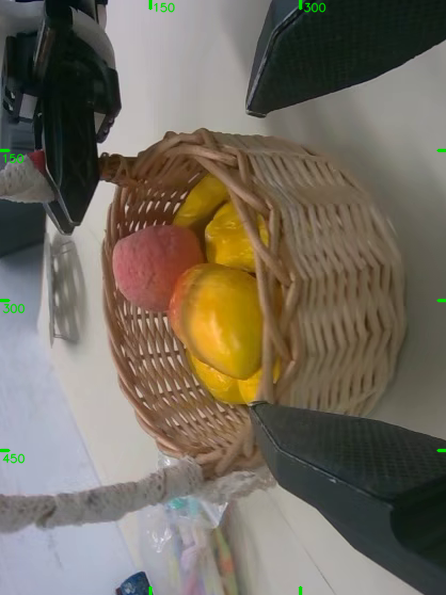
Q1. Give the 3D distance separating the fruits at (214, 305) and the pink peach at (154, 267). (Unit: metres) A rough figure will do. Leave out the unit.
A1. 0.06

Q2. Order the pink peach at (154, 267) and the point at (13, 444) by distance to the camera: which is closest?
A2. pink peach at (154, 267)

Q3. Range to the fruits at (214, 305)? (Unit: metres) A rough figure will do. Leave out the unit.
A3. 0.22

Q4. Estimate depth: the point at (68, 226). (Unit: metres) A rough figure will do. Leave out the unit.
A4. 0.24

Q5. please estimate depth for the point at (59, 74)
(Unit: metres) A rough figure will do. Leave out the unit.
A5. 0.22

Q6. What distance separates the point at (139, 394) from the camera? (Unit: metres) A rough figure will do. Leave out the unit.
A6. 0.30

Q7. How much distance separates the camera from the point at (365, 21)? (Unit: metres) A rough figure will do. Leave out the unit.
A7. 0.07

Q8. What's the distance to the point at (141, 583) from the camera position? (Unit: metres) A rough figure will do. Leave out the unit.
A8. 0.64

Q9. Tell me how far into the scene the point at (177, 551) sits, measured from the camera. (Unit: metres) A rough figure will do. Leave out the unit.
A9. 0.42

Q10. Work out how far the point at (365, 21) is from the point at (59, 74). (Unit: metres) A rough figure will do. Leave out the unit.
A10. 0.20

